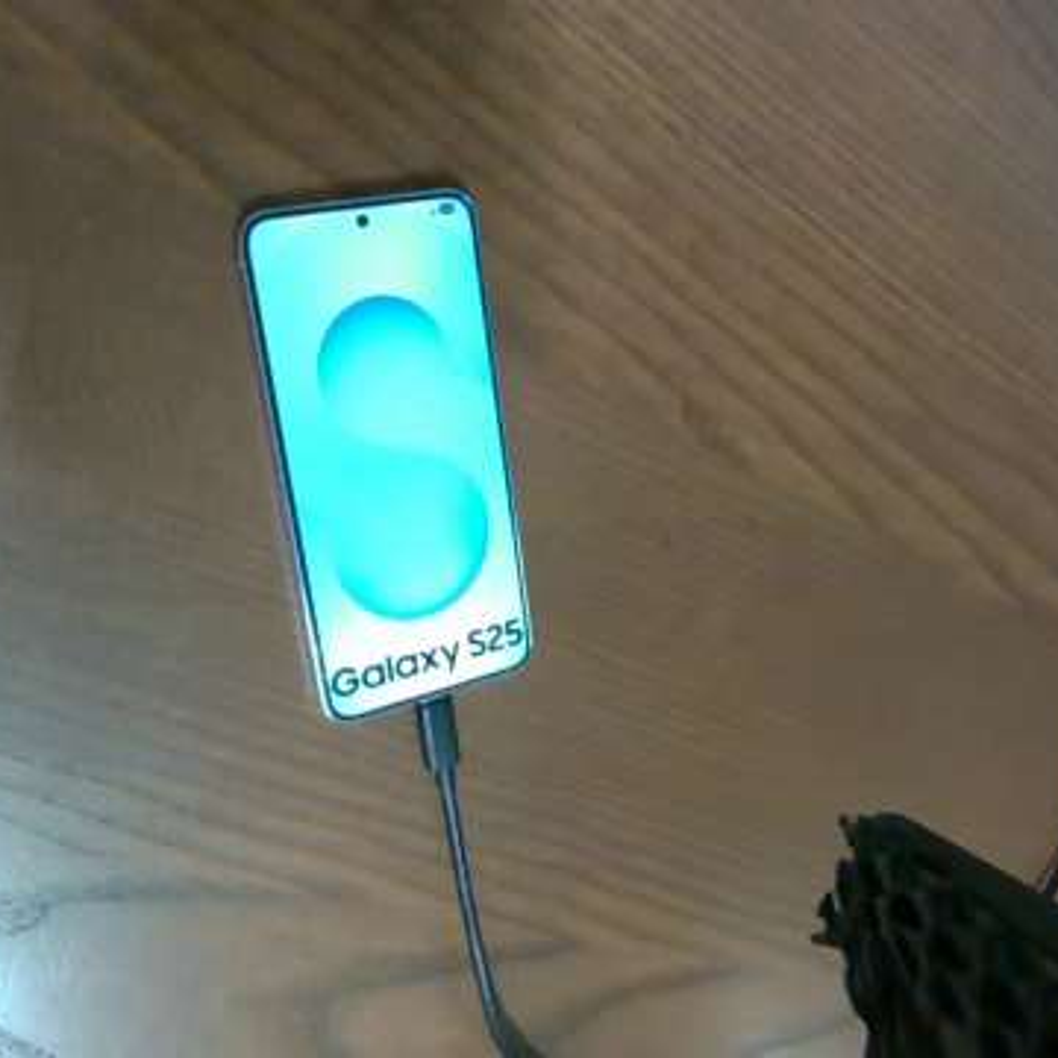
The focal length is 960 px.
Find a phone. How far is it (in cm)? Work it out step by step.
Position in the image: (365, 289)
Endpoints: (353, 201), (422, 698)
Apparent span = √((422 - 353)² + (698 - 201)²) = 502 px
True span ≈ 14.4 cm
Depth = focal length × true span / apparent span = 960 × 14.4 / 502 = 27.5 cm
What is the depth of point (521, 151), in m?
0.287
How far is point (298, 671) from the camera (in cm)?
28.0
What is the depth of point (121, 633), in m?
0.258
